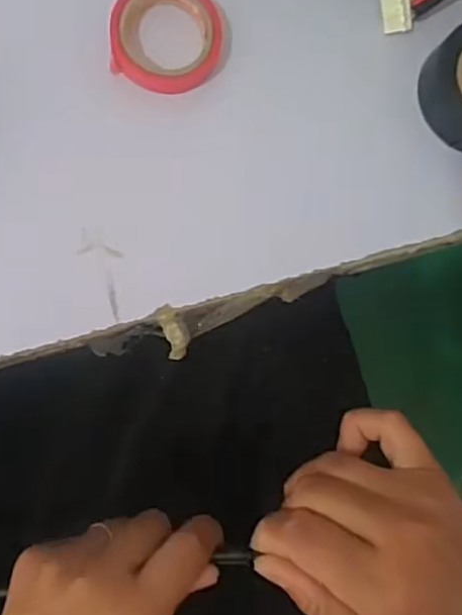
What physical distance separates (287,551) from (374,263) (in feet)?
0.407

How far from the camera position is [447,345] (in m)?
1.075

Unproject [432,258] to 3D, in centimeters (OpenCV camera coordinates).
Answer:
(32.3, -8.6, 104.5)

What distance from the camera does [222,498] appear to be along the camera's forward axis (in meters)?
0.423

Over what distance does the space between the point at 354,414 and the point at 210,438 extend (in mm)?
147

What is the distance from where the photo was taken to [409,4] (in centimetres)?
24.7

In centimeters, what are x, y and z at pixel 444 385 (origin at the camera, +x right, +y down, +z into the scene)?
(34.6, 12.3, 107.6)

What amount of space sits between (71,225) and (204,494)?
200 mm

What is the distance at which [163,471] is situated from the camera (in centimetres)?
42.5

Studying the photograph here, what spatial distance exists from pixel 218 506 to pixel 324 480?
0.515 ft

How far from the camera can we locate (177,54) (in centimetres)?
24.2

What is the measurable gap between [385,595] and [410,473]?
0.059m

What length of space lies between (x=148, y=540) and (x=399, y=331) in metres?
0.847

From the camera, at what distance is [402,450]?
292 millimetres

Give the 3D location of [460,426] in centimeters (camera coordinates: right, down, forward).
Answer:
(37.5, 19.2, 109.0)

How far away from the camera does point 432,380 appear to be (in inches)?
42.34

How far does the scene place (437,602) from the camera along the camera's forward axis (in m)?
0.248

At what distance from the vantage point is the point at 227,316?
0.261 m
